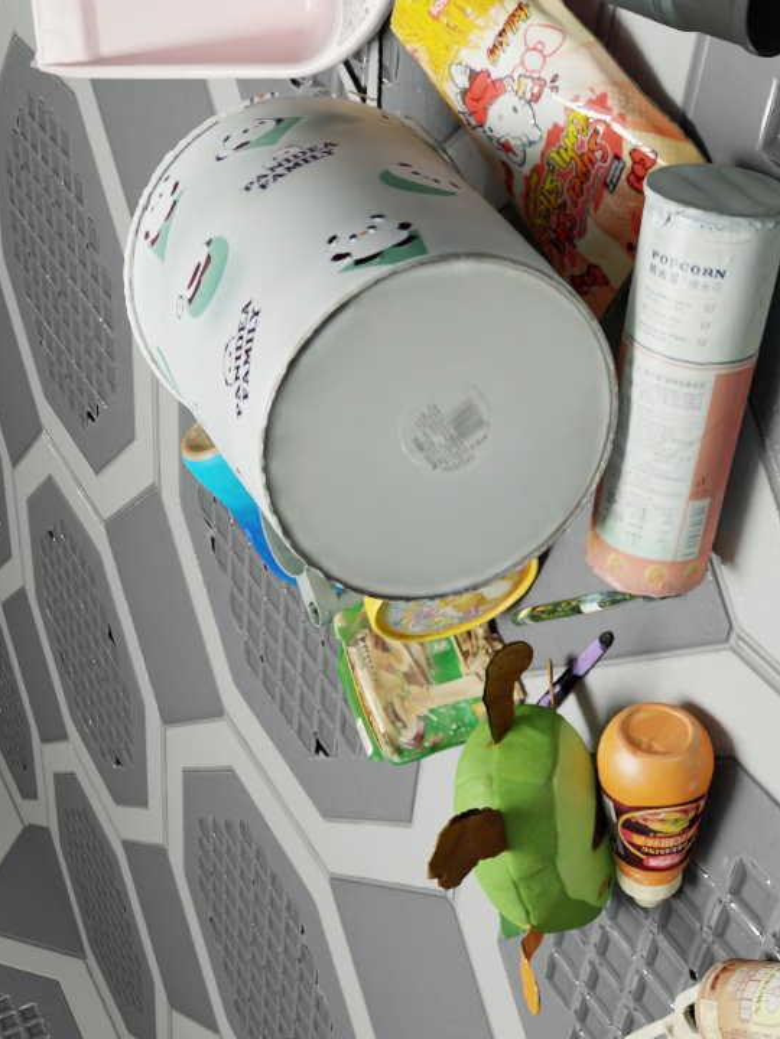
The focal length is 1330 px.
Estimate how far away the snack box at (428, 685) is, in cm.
97.7
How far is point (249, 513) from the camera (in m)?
1.05
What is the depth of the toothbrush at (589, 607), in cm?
83.9
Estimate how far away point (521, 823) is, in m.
0.78
